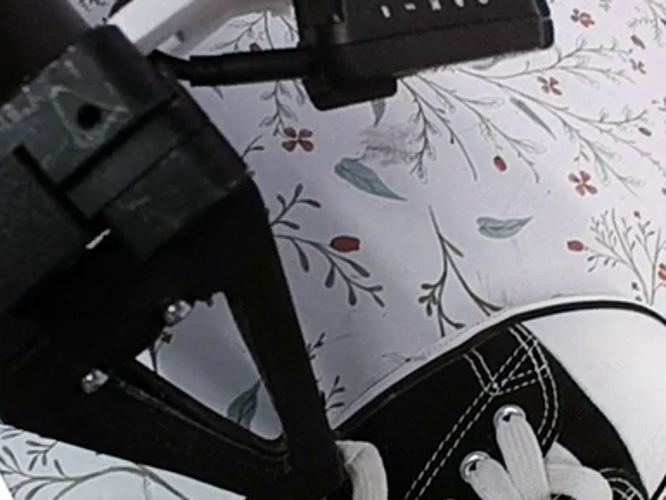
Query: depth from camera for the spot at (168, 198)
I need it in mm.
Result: 73 millimeters
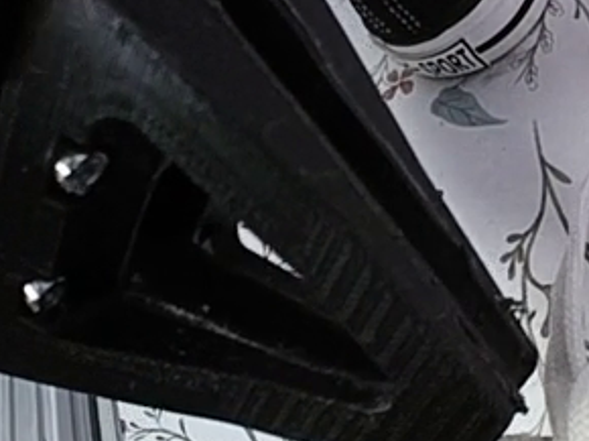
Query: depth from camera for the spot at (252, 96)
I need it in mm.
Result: 73 millimeters
